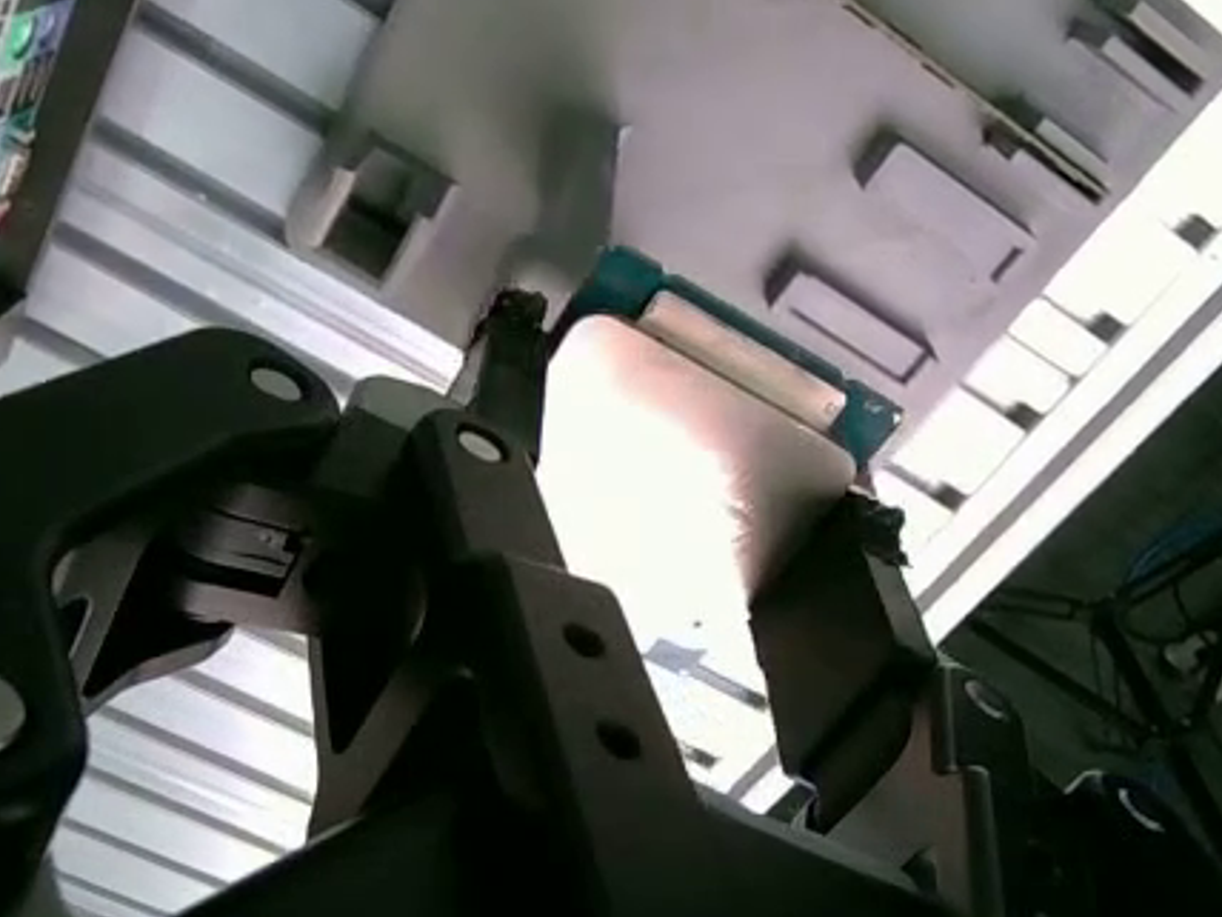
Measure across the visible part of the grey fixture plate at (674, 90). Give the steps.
Actual size ≈ 23.9 cm
Endpoints: (374, 44), (1153, 165)
Size in the image = sqrt((1153 - 374)^2 + (165 - 44)^2) = 788 px
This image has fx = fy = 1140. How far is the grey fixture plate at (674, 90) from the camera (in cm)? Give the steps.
Distance = focal length * actual size / size in the image = 1140 * 23.9 / 788 = 34.6 cm
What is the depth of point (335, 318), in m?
0.389
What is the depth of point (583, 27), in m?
0.329
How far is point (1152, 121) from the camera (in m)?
0.337
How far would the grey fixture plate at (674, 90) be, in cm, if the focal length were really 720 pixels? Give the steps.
Distance = focal length * actual size / size in the image = 720 * 23.9 / 788 = 21.8 cm
